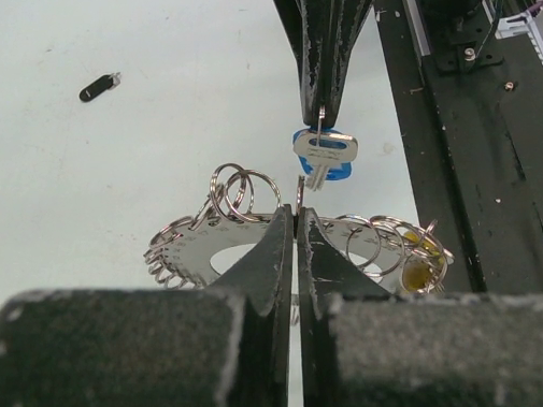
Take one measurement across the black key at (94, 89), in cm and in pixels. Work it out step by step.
True span ≈ 5.8 cm
Opposite edges: (79, 98), (119, 75)
Span in pixels = sqrt((119 - 79)^2 + (98 - 75)^2) = 46 px
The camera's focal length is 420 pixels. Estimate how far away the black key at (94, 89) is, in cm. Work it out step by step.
Depth = focal length * true span / span in pixels = 420 * 5.8 / 46 = 53.0 cm
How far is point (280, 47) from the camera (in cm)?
52.7
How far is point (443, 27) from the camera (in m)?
0.479
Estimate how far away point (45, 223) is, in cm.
46.1
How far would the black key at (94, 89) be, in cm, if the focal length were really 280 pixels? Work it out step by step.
Depth = focal length * true span / span in pixels = 280 * 5.8 / 46 = 35.3 cm
